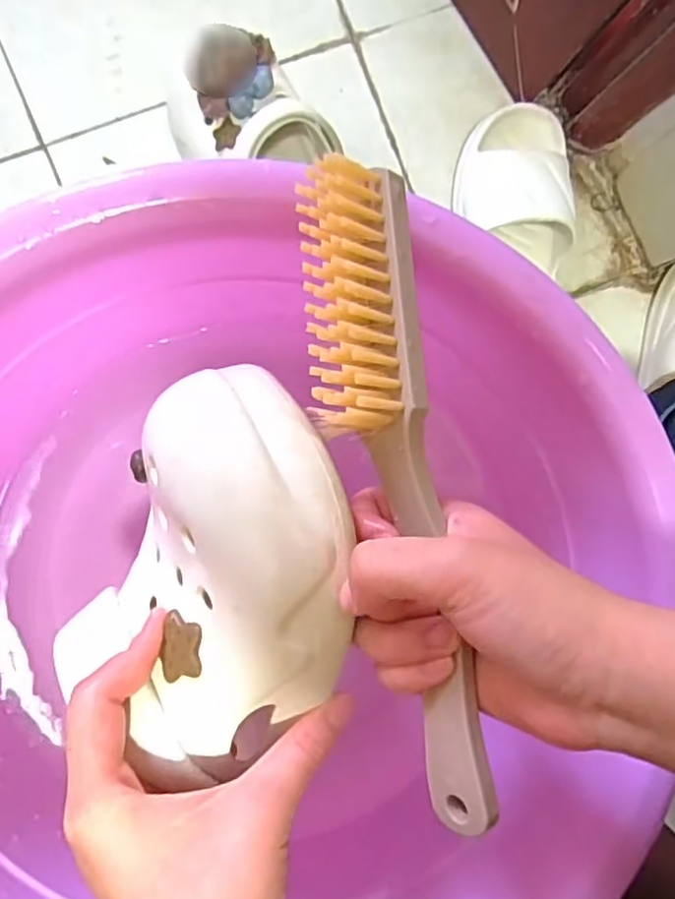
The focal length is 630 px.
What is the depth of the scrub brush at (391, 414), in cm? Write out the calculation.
Opposite edges: (335, 152), (434, 813)
Real size across the view ≈ 23.9 cm
Apparent size = √((434 − 335)² + (813 − 152)²) = 668 px
Depth = focal length × real size ÷ apparent size = 630 × 23.9 ÷ 668 = 22.5 cm
